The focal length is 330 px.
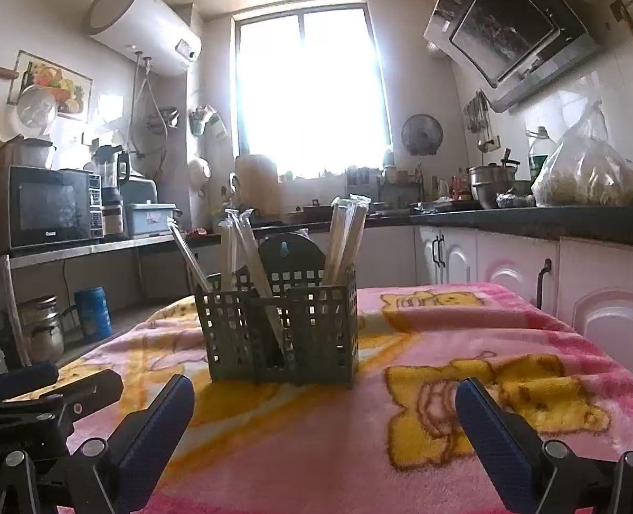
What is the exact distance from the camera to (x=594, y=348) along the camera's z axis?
0.288 metres

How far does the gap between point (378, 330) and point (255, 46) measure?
8.925 feet

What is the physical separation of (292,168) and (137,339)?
6.536 feet

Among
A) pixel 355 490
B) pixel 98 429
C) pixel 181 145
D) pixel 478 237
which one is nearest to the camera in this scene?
pixel 355 490

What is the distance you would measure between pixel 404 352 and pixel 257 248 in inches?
8.87

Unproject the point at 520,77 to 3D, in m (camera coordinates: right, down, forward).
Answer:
(0.876, -0.823, 1.057)

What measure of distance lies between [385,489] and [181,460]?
160 mm

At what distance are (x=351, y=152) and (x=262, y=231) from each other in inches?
39.18

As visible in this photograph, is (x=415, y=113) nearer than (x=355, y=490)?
No

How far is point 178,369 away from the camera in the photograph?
0.393m

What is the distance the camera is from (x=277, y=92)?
2306 mm

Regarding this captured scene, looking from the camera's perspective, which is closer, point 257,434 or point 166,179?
point 257,434

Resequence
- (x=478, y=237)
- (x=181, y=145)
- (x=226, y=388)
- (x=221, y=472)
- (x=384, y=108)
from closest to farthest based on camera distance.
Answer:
(x=221, y=472) → (x=226, y=388) → (x=478, y=237) → (x=181, y=145) → (x=384, y=108)

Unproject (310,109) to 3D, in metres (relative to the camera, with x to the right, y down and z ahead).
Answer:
(-0.049, -1.123, 2.285)

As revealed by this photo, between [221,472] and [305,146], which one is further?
[305,146]

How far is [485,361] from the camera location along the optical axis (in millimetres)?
311

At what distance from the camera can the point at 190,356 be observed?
0.438 m

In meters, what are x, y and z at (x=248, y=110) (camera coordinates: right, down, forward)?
(-0.537, -1.170, 2.344)

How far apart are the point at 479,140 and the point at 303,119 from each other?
126.3cm

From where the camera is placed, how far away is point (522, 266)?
57.7 centimetres

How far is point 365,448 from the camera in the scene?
0.213 meters

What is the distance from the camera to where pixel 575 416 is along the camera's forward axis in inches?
7.30

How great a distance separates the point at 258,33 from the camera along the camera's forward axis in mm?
2294
